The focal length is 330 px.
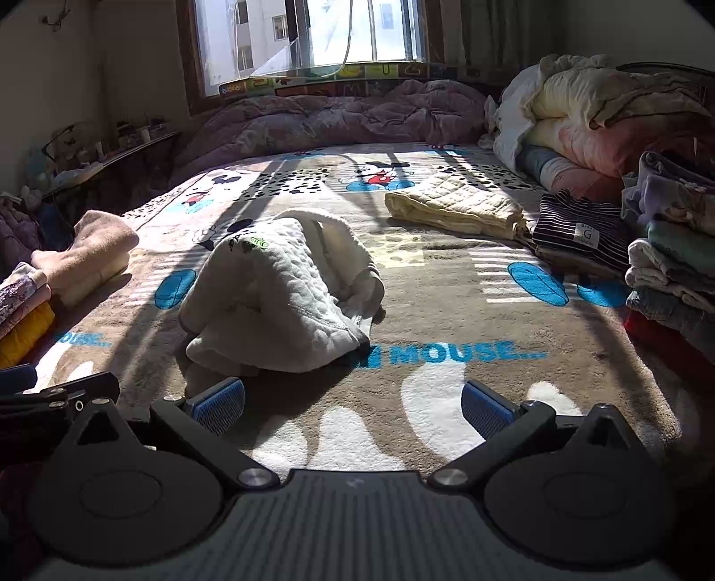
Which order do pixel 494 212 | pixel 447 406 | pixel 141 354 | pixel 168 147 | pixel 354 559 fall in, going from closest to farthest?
pixel 354 559, pixel 447 406, pixel 141 354, pixel 494 212, pixel 168 147

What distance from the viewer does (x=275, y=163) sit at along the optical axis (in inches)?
47.59

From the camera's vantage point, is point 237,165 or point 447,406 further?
point 237,165

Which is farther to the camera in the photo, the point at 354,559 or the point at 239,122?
the point at 239,122

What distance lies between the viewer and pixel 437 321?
402mm

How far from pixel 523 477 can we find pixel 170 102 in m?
2.292

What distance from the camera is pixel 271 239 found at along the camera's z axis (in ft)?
1.240

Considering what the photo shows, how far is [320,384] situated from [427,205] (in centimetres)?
42.5

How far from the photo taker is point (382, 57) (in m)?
1.450

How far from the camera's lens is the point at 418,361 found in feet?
1.161

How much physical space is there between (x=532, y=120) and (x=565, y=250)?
60.1 cm

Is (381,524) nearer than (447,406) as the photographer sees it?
Yes

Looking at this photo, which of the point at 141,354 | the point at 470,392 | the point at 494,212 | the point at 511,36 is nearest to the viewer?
the point at 470,392

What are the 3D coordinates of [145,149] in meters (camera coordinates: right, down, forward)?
(-1.234, -0.907, 1.544)

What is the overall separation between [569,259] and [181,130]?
2.101 metres

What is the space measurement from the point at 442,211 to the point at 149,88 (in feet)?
6.809

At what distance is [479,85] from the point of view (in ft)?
4.692

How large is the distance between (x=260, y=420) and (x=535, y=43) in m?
2.052

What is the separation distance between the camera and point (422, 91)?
4.588 ft

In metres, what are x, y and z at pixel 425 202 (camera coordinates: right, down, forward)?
(0.139, -0.195, 0.619)

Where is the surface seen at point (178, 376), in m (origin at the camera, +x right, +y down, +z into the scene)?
(-0.211, 0.090, 0.354)

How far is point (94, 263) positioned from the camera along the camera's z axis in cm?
50.1

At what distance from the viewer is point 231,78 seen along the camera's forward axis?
1.523 metres
